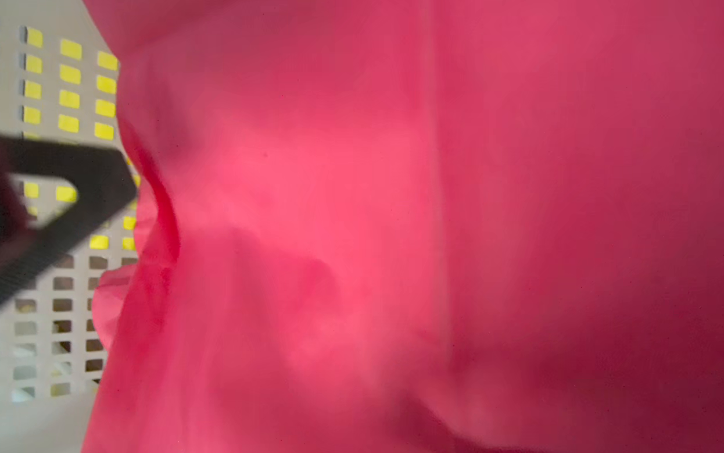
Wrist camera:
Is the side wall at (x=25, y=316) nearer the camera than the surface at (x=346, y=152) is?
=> no
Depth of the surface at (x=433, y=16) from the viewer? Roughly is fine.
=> about 9 centimeters
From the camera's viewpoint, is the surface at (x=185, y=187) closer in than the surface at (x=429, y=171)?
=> no
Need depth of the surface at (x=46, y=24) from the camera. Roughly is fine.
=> about 18 centimeters
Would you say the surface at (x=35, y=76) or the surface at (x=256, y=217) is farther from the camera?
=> the surface at (x=35, y=76)
